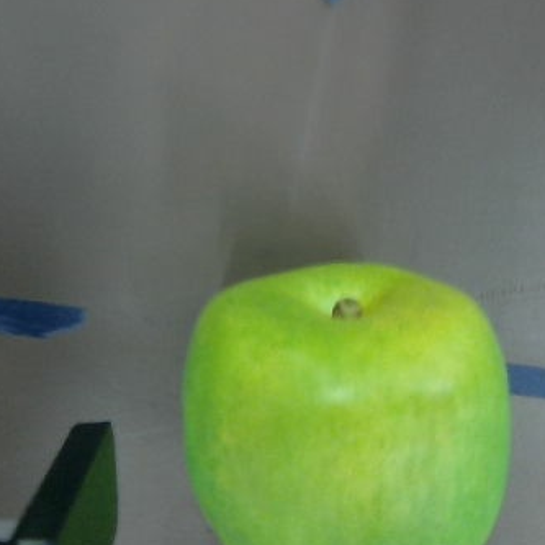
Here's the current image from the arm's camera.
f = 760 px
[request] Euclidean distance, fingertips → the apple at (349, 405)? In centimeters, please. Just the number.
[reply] 0.7
